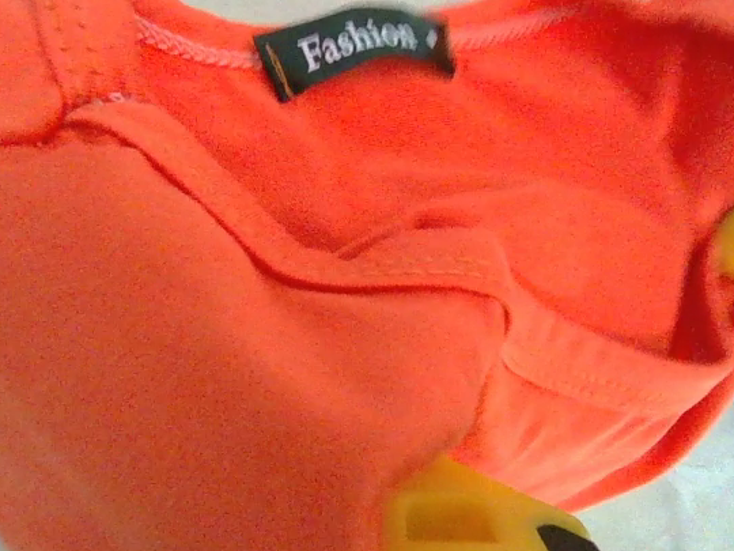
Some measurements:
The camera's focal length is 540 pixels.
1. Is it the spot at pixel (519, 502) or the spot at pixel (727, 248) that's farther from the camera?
spot at pixel (727, 248)
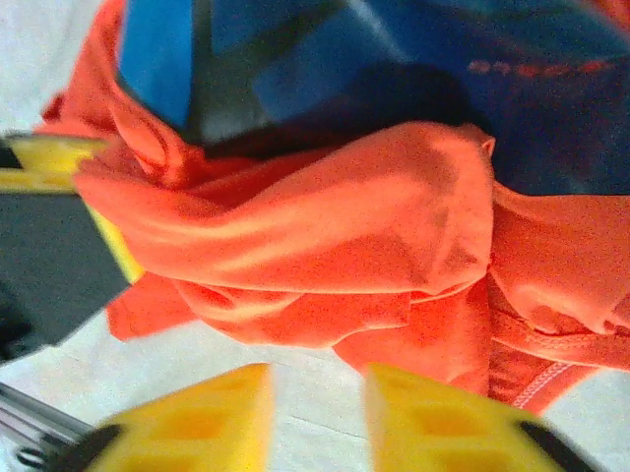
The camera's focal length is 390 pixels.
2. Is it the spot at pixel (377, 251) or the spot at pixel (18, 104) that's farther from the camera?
spot at pixel (18, 104)
